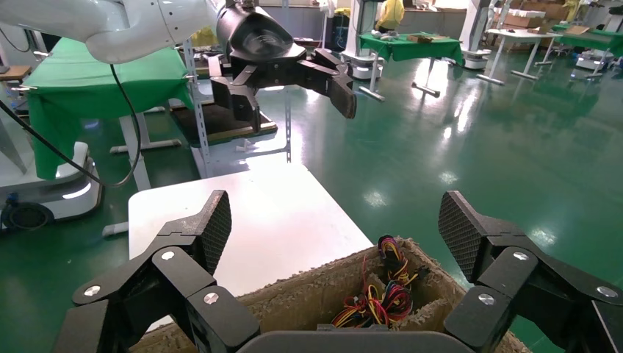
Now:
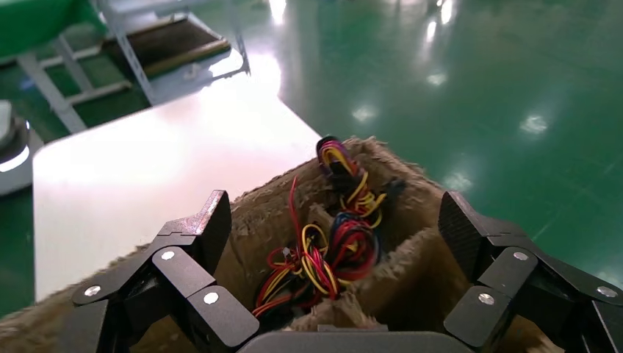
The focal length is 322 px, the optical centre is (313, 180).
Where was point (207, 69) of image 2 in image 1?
[255, 144]
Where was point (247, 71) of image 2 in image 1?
[288, 152]
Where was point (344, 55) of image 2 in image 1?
[369, 147]
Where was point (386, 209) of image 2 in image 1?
[414, 285]
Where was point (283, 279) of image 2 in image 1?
[351, 316]
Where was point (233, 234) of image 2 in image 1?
[327, 282]
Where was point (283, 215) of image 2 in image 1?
[352, 277]
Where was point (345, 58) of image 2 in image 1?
[370, 150]
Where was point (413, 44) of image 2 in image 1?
[430, 148]
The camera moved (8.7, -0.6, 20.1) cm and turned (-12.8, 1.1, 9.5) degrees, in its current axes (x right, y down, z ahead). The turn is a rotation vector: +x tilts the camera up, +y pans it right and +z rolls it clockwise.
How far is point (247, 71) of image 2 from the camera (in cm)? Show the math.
Match in image 1: (288, 152)
Lens distortion: small
Corrected for the turn = (288, 152) rotated by (12.8, -1.1, -9.5) degrees = (270, 82)
Parallax in x = 270 − 247 = 23 px
Pixels from centre = 270 − 313 = -43 px
Depth = (focal length × move right − pixels from centre × move ahead) / parallax = (322 × 8.7 − (-43) × 20.1) / 23 = (2801.4 − (-864.3)) / 23 = 3665.7 / 23 = 159.4 cm
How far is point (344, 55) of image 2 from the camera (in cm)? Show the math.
Match in image 1: (369, 147)
Lens distortion: small
Corrected for the turn = (369, 147) rotated by (12.8, -1.1, -9.5) degrees = (353, 63)
Parallax in x = 353 − 344 = 9 px, too small to triangulate
Estimated depth ≈ 226.0 cm
